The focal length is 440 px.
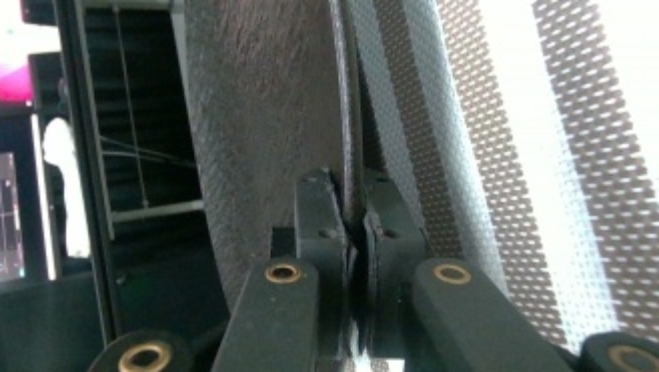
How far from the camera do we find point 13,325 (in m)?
1.027

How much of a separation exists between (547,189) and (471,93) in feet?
0.090

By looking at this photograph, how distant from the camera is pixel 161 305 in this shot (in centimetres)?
114.3

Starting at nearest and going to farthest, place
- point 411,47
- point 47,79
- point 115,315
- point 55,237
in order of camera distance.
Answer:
point 411,47 < point 115,315 < point 55,237 < point 47,79

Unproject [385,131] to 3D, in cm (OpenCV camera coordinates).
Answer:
(1.6, -1.6, 12.7)

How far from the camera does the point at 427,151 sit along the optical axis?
0.119 metres

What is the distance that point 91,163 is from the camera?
0.883m

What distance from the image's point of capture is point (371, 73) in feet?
0.407

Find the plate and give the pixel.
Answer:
[265, 105]

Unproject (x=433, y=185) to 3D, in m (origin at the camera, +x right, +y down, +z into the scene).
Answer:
(0.028, 0.000, 0.119)

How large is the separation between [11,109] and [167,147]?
49.8 cm

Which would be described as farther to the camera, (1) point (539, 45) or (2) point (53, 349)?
(2) point (53, 349)

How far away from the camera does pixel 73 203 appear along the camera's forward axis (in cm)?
93.3

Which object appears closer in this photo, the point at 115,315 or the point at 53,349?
the point at 115,315

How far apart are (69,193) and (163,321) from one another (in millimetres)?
422

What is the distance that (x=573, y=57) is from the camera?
8.2 cm

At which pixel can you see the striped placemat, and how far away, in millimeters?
[521,137], 93 millimeters

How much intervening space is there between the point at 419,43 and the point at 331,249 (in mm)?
64

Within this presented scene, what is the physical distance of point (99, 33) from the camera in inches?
62.55
